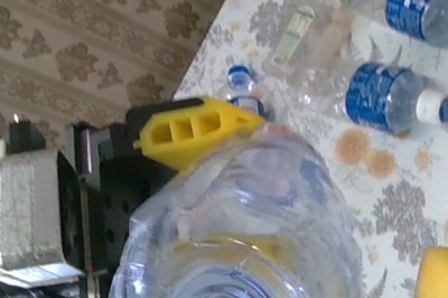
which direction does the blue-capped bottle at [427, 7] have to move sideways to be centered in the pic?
Left.
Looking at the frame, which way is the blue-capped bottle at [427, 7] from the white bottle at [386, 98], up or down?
Up.
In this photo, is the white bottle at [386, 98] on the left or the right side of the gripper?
Right.
